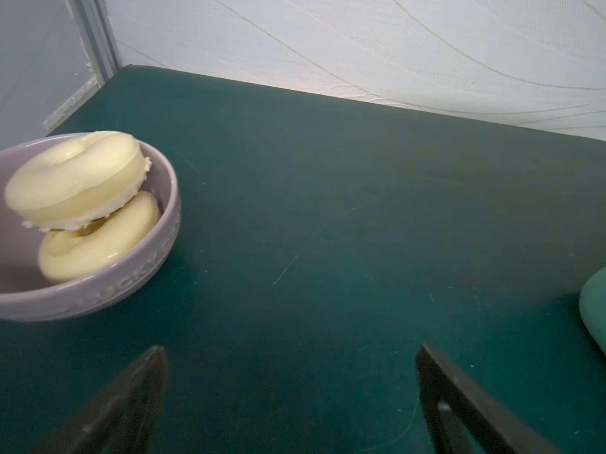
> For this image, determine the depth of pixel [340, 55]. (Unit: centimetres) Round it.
~38 centimetres.
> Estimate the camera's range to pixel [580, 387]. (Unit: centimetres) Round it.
~18 centimetres.
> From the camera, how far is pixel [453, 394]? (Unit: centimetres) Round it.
~8 centimetres.
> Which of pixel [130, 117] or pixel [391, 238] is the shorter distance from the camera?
Pixel [391, 238].
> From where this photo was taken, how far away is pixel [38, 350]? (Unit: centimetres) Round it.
~14 centimetres.
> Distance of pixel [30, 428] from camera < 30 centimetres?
Yes.
